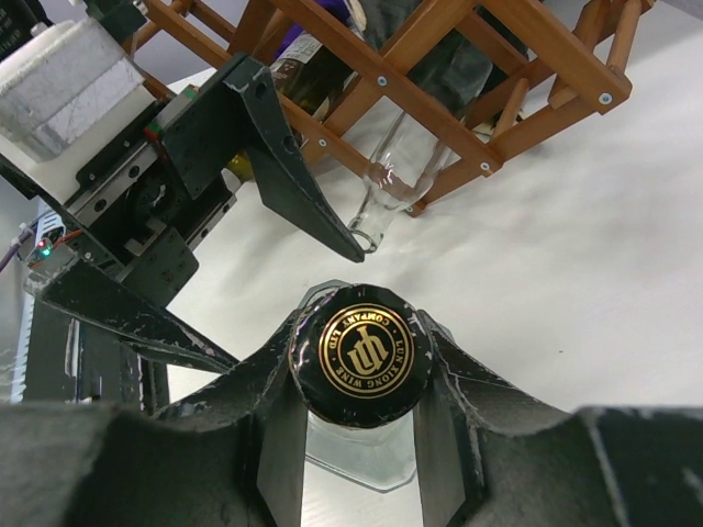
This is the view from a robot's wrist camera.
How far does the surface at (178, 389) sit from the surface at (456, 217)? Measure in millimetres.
Best guess: 299 millimetres.
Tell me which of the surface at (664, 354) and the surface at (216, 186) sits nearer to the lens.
The surface at (216, 186), I think.
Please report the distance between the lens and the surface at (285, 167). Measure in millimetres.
Roughly 245 millimetres from the viewpoint.
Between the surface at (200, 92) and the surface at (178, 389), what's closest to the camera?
Should be the surface at (200, 92).
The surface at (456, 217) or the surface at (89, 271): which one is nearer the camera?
The surface at (89, 271).
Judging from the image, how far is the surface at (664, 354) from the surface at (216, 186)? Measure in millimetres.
I get 330 millimetres.
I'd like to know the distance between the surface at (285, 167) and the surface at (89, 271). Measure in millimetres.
I get 103 millimetres.
